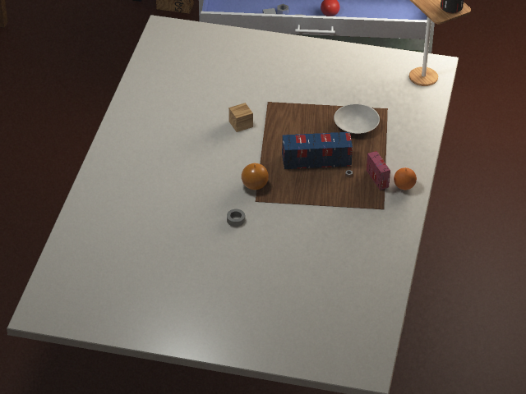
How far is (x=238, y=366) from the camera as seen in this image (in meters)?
3.950

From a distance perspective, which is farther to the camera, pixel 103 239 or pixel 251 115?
pixel 251 115

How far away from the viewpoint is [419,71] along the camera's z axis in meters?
4.824

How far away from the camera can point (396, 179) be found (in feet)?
14.465

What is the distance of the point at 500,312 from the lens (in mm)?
4915

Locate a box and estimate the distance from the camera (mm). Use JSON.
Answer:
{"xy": [316, 150], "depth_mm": 4456}

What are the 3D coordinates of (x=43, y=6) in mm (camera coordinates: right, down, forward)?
(-863, -753, 6094)

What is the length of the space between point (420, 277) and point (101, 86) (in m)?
1.478

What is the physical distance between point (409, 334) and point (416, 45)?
3.959 feet

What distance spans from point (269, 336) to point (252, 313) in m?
0.093

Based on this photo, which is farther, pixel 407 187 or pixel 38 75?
pixel 38 75

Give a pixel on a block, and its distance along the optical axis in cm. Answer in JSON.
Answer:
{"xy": [241, 117], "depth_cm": 458.7}

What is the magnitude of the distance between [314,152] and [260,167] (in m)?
0.172

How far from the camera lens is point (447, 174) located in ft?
17.679

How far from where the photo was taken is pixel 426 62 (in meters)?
4.769

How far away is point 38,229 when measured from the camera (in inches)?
203.83

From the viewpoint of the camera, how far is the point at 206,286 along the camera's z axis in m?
4.156

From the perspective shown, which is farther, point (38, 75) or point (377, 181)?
point (38, 75)

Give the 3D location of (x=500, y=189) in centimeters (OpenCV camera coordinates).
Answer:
(82.1, -2.7, 533.5)
